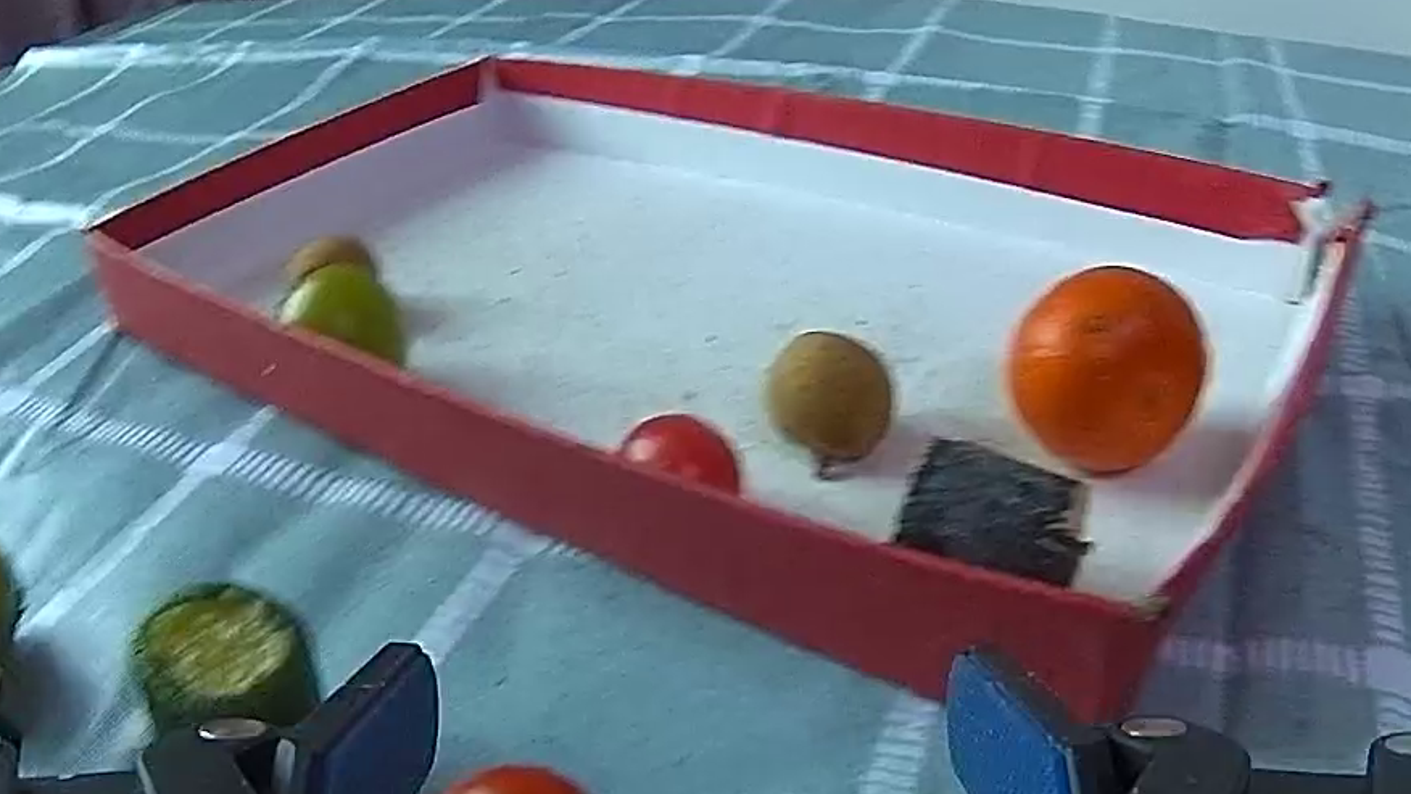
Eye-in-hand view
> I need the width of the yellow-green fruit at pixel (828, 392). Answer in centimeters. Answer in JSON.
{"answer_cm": 2.9}
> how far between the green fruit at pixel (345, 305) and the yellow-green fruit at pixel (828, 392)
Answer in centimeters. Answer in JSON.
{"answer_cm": 12.2}
